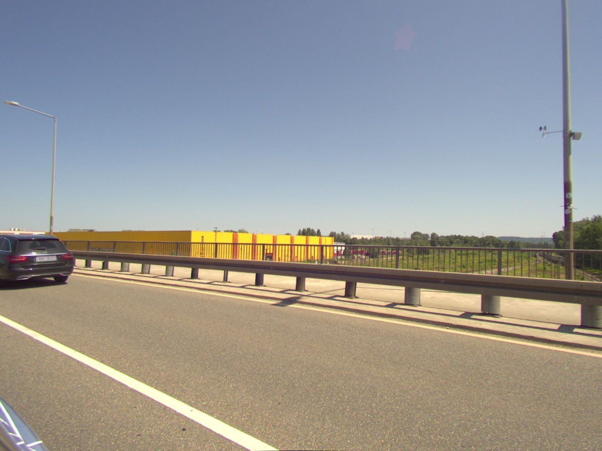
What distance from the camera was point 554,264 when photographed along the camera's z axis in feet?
25.1

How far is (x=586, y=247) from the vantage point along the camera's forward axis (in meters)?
7.35

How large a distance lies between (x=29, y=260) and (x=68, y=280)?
1491 millimetres

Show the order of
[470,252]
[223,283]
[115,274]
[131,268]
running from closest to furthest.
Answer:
[470,252] → [223,283] → [115,274] → [131,268]

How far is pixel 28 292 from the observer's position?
30.4 ft

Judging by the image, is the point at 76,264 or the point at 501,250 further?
the point at 76,264

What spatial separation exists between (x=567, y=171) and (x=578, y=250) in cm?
165

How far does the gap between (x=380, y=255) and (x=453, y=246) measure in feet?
6.65

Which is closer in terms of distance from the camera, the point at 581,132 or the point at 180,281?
the point at 581,132

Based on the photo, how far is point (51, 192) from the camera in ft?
75.6

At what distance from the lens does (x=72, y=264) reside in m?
10.3

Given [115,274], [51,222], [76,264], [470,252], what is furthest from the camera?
[51,222]

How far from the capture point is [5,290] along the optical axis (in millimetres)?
9608

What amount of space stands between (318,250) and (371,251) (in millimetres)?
1734

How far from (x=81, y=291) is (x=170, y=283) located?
6.85 ft

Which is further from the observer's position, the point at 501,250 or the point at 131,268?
the point at 131,268

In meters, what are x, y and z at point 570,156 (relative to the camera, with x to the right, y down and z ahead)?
(5.65, -1.40, 7.86)

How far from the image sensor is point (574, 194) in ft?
25.4

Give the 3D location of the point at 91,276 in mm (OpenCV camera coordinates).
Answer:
(-7090, 1669, 12725)

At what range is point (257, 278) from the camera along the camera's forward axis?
1100 centimetres

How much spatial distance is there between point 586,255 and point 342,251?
5757 millimetres

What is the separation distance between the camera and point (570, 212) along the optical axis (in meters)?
7.80

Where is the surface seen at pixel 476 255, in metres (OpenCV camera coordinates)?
(4.10, 0.67, 8.76)
